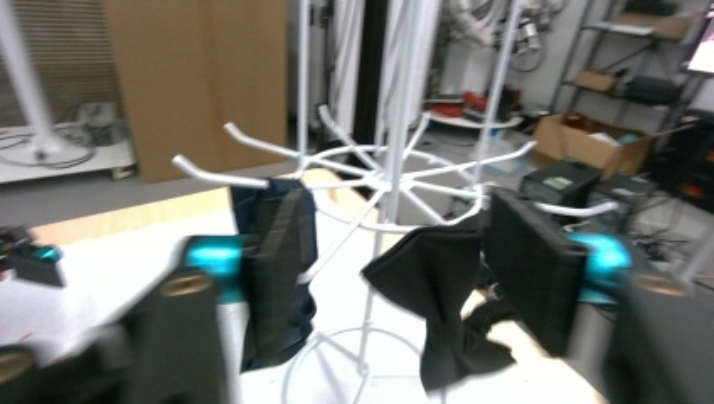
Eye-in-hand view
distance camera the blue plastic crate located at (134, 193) not found
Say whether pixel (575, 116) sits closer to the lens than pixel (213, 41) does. no
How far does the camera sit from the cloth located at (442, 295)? around 0.5 ft
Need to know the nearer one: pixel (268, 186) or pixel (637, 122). pixel (268, 186)
